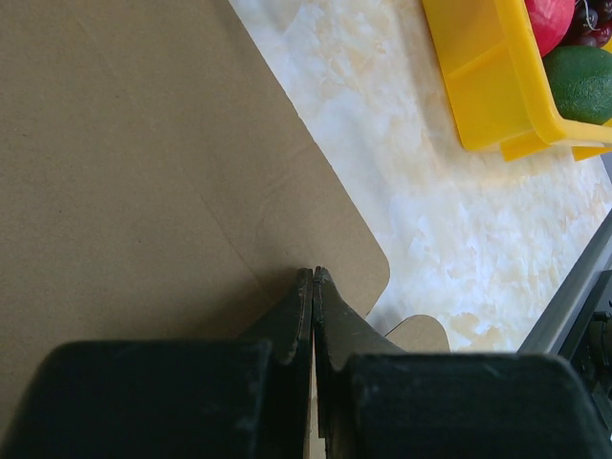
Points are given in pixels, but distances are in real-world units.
* **dist the point at 167,189 to the point at 361,285:** 91 millimeters
* **real distance the point at 265,444 to the point at 229,43:** 160 millimeters
* **lens-to-point at 167,189 distance:** 130 millimeters
* **3D dist the point at 564,32 to the point at 324,122:** 186 millimeters
